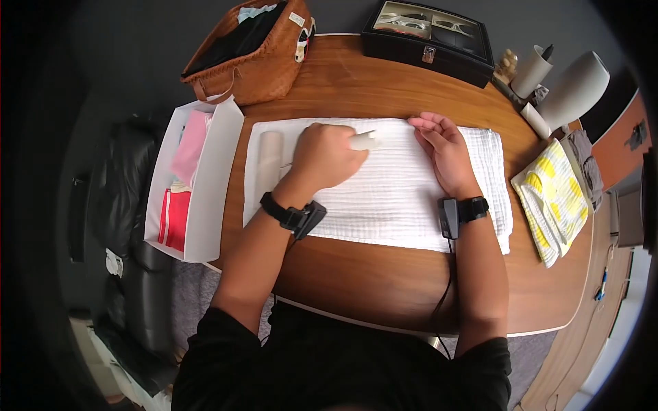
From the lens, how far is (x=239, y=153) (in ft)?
1.54

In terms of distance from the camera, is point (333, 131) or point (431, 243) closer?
point (333, 131)

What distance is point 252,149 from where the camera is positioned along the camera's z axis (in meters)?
0.42

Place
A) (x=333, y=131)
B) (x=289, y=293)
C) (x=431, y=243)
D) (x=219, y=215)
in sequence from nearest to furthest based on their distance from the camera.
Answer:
(x=333, y=131) < (x=431, y=243) < (x=289, y=293) < (x=219, y=215)

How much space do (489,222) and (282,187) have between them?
1.121 feet

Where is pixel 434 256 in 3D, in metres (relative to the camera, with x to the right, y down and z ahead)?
(0.185, 0.105, 0.356)

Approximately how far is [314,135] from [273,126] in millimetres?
194

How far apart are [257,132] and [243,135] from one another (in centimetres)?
7.6

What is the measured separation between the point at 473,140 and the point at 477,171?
0.07m

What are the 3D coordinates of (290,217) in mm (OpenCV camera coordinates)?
(-66, 24, 301)

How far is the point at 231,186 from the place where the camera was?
0.46 m

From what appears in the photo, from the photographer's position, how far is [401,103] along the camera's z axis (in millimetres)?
409

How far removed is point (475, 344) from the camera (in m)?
0.22

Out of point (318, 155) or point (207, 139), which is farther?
point (207, 139)

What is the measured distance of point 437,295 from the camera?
1.115ft

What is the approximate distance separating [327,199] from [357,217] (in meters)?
0.07

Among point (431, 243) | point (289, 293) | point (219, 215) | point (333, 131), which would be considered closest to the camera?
point (333, 131)

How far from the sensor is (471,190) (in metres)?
0.29

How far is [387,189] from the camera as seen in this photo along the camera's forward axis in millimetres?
378

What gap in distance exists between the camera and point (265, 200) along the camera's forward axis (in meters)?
0.31

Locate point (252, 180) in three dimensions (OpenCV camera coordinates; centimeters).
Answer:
(-16.9, -4.1, 40.0)

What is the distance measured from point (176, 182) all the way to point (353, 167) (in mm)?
452

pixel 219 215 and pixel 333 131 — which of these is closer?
pixel 333 131
